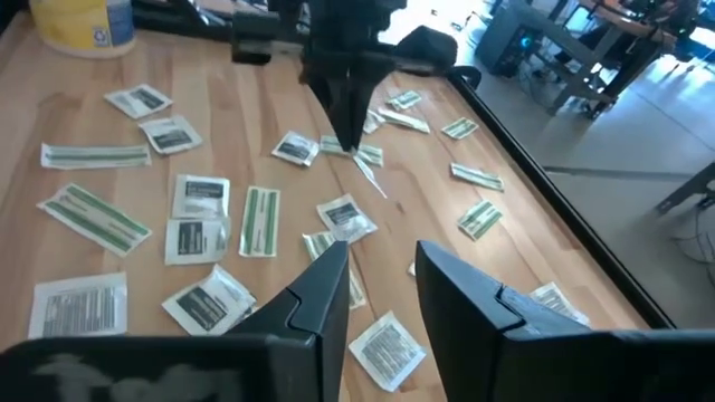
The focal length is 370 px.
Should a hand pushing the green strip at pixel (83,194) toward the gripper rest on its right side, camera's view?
No.
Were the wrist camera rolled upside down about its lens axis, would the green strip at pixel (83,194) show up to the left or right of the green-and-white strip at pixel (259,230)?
Right.
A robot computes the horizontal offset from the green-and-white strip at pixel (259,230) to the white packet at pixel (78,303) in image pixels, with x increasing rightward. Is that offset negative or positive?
Negative.
